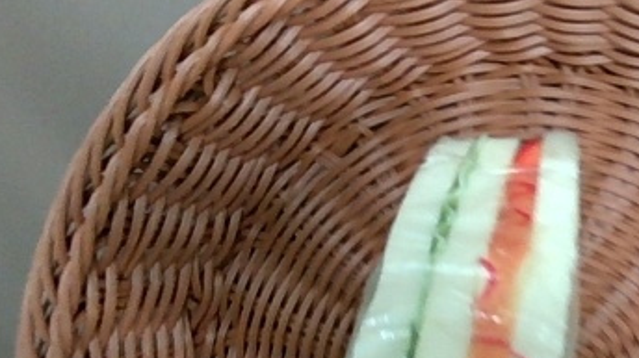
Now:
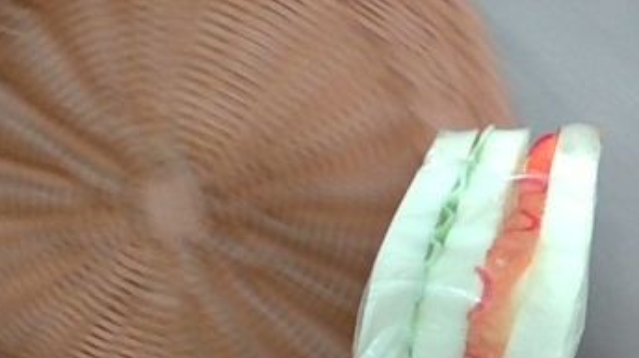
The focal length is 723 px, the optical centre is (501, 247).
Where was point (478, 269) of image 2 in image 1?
moved
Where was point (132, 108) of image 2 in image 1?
hidden
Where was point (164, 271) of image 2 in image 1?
out of view
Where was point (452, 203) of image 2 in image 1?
moved
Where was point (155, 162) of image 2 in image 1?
hidden
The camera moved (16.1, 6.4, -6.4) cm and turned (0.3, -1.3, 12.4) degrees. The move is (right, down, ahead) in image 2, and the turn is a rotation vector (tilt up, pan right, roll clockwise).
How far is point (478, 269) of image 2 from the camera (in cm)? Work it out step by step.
Match in image 1: it moved, so can't triangulate
Depth by eye ≈ 14.8 cm
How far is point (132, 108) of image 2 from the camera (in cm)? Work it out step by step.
Match in image 1: hidden, so can't triangulate
Depth by eye ≈ 30.3 cm
